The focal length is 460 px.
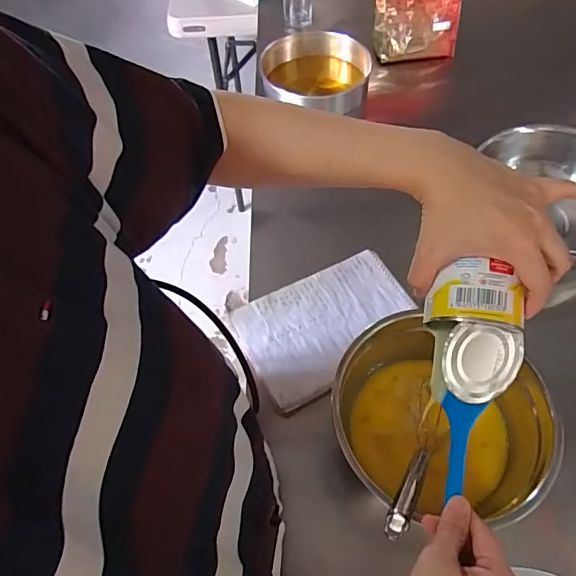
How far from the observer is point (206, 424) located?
30.0 cm

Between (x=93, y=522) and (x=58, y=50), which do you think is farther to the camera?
(x=58, y=50)

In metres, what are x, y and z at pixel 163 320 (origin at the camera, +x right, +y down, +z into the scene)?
(-0.073, 0.020, 0.277)

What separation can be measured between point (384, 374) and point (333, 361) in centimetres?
6.5

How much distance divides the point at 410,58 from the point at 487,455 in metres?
0.780

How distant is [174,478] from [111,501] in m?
0.050

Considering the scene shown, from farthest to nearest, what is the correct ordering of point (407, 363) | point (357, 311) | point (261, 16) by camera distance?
point (261, 16) → point (357, 311) → point (407, 363)

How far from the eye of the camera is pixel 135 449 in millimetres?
239

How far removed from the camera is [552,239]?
0.324 metres

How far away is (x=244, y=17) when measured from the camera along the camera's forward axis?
1182 mm

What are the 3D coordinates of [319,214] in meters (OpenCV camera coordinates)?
(0.099, -0.227, 1.454)

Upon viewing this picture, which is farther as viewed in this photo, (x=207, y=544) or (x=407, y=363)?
(x=407, y=363)

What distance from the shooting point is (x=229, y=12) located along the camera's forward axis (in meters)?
1.250

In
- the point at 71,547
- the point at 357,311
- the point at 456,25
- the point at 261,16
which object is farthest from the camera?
the point at 261,16

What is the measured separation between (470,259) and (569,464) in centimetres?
39.9

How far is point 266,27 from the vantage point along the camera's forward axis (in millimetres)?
1196

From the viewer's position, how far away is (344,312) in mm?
619

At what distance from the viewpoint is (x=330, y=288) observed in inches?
25.30

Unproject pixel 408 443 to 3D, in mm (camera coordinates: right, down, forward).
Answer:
(130, 168, 489)

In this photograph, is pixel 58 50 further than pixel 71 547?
Yes

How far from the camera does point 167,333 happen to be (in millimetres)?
276

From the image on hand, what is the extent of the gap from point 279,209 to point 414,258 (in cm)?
120.9

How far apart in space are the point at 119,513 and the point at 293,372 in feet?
1.173
